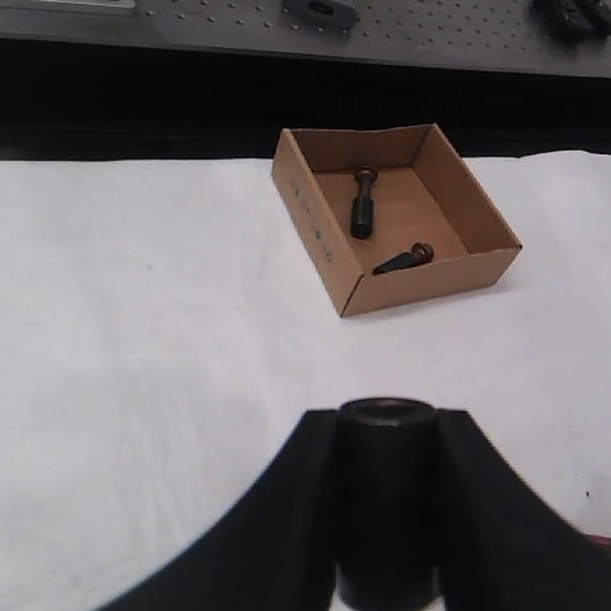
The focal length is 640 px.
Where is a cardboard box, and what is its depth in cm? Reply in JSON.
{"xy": [310, 213], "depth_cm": 47.4}
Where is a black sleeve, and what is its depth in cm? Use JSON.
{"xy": [387, 520], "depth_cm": 10.6}
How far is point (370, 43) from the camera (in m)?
0.60
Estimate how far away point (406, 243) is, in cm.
52.8
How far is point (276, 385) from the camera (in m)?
0.41
